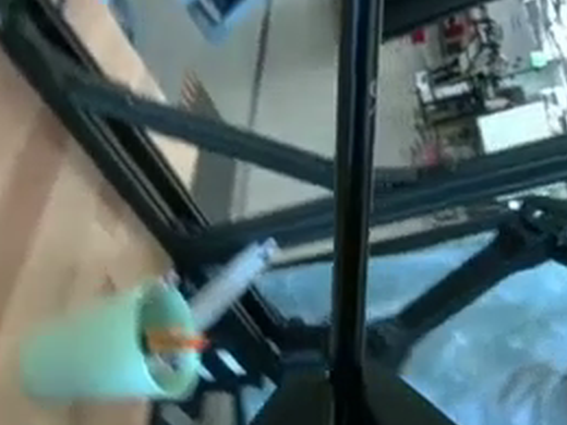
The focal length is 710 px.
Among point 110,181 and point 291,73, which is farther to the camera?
point 291,73

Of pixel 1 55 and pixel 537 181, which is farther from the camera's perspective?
pixel 537 181

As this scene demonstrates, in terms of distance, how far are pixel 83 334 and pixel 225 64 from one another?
9.955 ft

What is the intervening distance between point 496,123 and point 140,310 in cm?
473.5

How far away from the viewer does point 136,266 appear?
26.40 inches

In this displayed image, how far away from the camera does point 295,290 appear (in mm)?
2437

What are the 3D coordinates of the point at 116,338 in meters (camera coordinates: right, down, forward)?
(-0.108, 0.082, 0.451)

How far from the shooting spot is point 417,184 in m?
0.657

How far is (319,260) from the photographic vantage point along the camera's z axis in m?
2.536

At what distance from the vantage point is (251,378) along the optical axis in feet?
2.844

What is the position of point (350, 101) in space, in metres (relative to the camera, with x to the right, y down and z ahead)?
(0.009, -0.015, 0.097)

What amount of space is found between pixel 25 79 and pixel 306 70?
4085 millimetres

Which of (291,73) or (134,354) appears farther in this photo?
(291,73)

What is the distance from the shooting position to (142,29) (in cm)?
265.7

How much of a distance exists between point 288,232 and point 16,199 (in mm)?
271

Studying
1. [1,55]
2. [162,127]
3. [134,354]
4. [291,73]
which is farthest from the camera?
[291,73]

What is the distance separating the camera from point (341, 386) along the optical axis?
92 mm

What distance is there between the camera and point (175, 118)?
0.619 m

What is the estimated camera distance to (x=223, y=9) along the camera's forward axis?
2154 millimetres

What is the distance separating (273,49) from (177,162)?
3.401 metres

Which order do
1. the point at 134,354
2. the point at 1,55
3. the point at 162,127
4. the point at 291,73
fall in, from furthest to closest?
1. the point at 291,73
2. the point at 162,127
3. the point at 1,55
4. the point at 134,354

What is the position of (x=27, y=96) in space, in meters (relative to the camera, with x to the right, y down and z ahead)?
(-0.208, -0.093, 0.577)

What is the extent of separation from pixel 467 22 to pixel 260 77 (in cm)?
230.2
